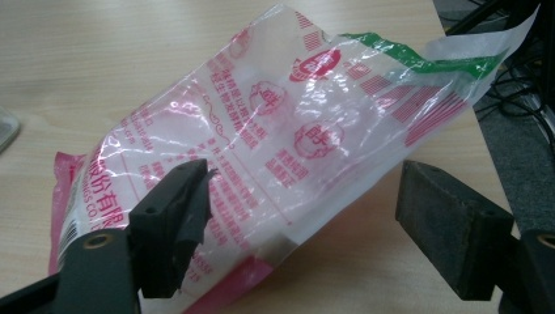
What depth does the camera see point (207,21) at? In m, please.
Relative to the camera, point (207,21) sits at a depth of 0.323 m.

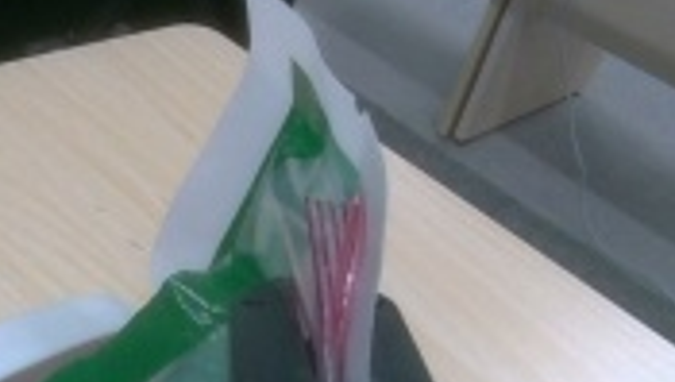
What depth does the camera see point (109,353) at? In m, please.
Relative to the camera, point (109,353) sits at a depth of 0.116 m.

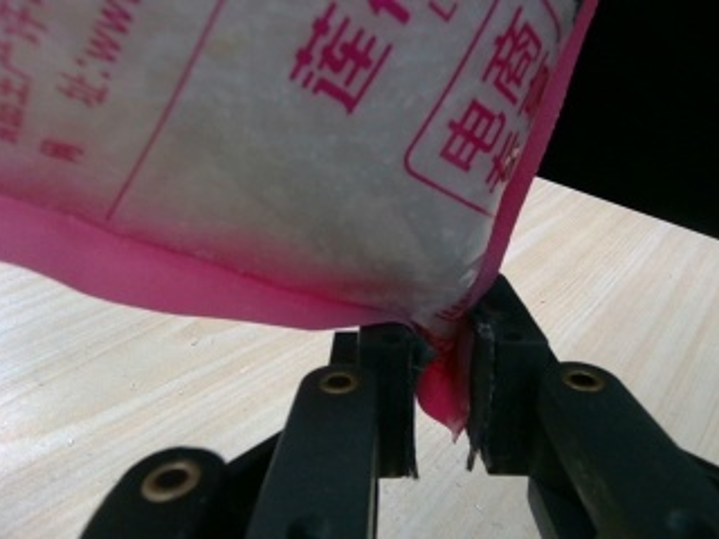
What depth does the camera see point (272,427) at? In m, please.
Relative to the camera, point (272,427) sits at a depth of 0.157 m.

